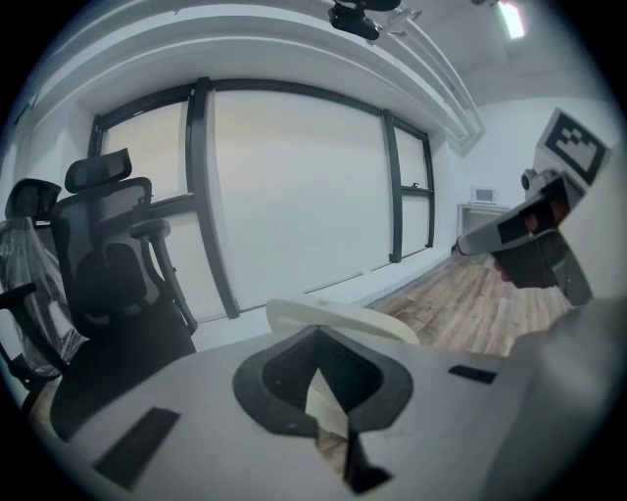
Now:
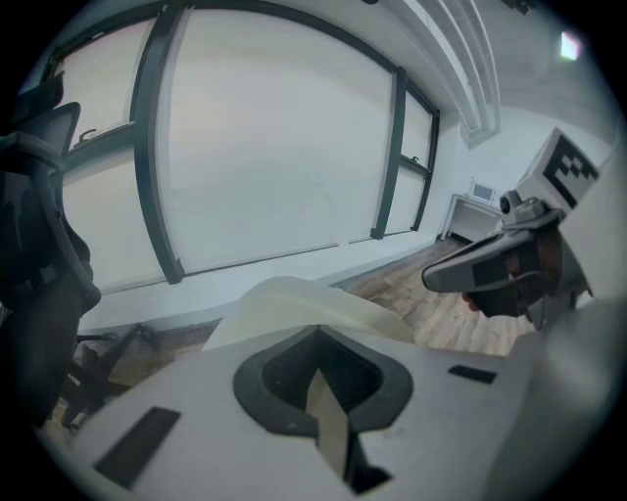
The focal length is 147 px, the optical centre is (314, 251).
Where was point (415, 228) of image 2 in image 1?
[430, 245]
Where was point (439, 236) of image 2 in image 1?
[454, 247]
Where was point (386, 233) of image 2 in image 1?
[403, 255]
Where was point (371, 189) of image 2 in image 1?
[382, 221]
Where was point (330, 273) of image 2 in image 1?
[360, 297]
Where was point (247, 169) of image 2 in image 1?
[286, 225]
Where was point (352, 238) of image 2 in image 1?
[373, 265]
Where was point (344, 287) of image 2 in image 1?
[373, 307]
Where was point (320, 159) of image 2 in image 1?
[338, 208]
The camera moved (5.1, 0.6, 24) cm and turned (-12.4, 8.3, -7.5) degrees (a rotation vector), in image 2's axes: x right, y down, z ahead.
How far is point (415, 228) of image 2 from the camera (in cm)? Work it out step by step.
In image 1: (430, 245)
Lens distortion: too large to triangulate
Depth by eye ≈ 182.4 cm
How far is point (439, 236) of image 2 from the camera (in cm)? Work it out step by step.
In image 1: (454, 247)
Lens distortion: too large to triangulate
Depth by eye ≈ 184.4 cm
